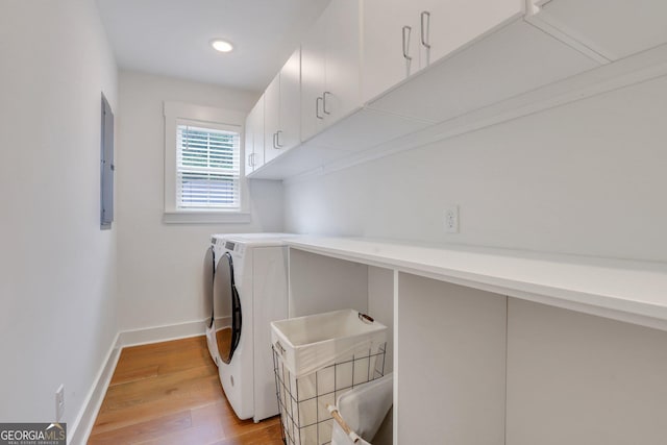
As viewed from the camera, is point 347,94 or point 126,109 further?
point 126,109

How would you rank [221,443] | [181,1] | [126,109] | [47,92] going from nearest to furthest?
[47,92] < [221,443] < [181,1] < [126,109]

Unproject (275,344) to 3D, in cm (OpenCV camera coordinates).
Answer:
(-25, 53, 130)

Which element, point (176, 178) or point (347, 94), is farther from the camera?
point (176, 178)

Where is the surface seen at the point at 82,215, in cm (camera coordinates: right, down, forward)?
(-131, -4, 155)

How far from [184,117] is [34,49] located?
1.90 meters

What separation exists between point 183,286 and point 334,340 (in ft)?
7.13

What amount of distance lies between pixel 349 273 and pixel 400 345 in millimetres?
946

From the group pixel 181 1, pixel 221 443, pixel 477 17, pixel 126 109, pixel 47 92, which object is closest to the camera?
pixel 477 17

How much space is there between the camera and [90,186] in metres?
1.68

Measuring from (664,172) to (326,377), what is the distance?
48.3 inches

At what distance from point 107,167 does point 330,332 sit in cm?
197

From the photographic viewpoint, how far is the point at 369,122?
4.30ft

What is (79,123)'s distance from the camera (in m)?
1.48

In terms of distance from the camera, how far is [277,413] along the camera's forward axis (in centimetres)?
166

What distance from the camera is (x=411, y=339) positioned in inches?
33.3

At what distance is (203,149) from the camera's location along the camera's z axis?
292 centimetres

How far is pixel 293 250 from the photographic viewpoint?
1624 millimetres

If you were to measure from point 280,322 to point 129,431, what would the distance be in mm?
1000

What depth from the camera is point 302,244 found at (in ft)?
4.69

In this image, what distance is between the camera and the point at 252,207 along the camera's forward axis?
10.2 feet

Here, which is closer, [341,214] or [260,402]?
[260,402]

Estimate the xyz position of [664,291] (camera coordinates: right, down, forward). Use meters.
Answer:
(0.53, 0.11, 0.47)
